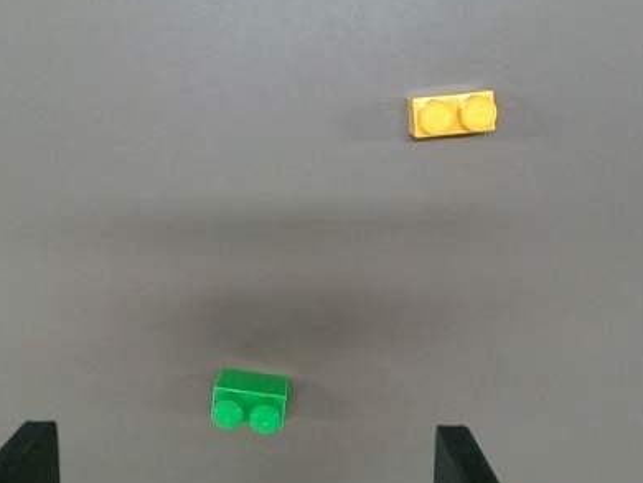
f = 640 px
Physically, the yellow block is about 6.3 cm in length.
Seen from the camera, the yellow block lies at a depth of 48.3 cm.
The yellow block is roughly 3.2 cm across.
